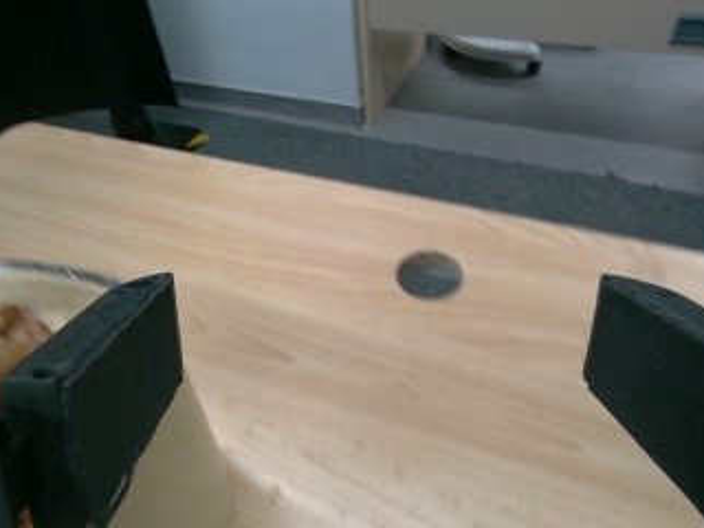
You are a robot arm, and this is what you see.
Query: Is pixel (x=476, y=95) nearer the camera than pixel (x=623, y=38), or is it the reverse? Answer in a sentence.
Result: Weighing pixel (x=476, y=95) against pixel (x=623, y=38) for camera distance, the nearer is pixel (x=623, y=38).
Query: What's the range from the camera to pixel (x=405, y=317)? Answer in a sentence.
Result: Relative to the camera, pixel (x=405, y=317) sits at a depth of 337mm.
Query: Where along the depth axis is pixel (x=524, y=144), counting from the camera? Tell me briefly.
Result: Pixel (x=524, y=144) is at a depth of 1523mm.
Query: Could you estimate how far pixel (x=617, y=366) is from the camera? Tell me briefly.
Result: The photo places pixel (x=617, y=366) at a depth of 87mm.
